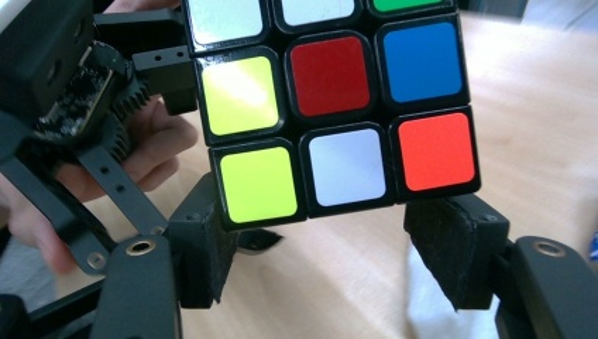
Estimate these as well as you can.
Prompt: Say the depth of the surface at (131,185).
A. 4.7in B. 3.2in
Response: A. 4.7in

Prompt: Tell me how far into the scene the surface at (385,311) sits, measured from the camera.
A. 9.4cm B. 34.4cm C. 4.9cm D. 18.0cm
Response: D. 18.0cm

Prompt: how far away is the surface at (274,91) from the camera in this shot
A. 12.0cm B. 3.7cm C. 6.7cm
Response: C. 6.7cm

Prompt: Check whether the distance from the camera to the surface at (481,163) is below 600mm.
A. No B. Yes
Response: B. Yes

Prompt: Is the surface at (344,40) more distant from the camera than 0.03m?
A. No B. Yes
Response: B. Yes

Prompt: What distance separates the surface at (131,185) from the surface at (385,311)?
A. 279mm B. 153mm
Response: B. 153mm

